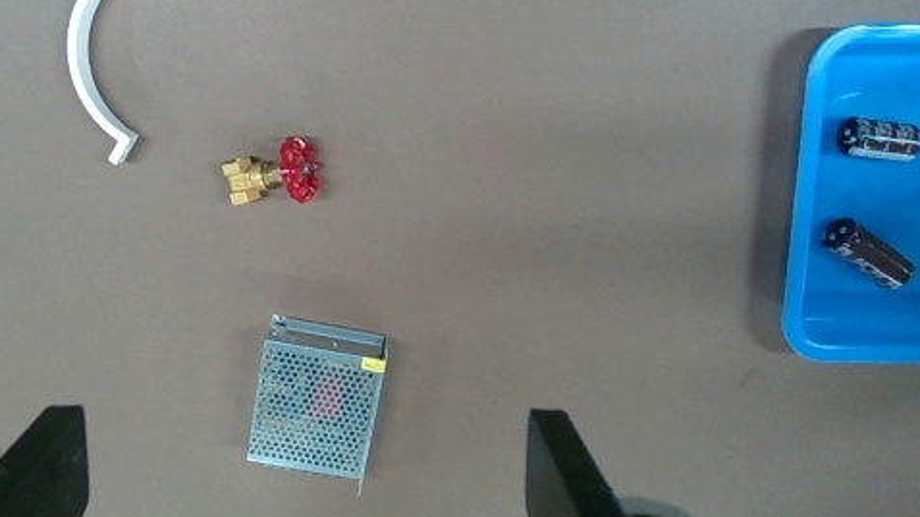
From the wrist cam's point of view, where is the red-handled brass valve relative to the gripper's aim, horizontally and vertically?
1) 0.07 m to the left / 0.02 m up 2) 0.07 m to the right / 0.02 m up
1
How far forward, along the gripper's axis, is the red-handled brass valve from the tips of the jaws?
1) 0.43 m 2) 0.64 m
1
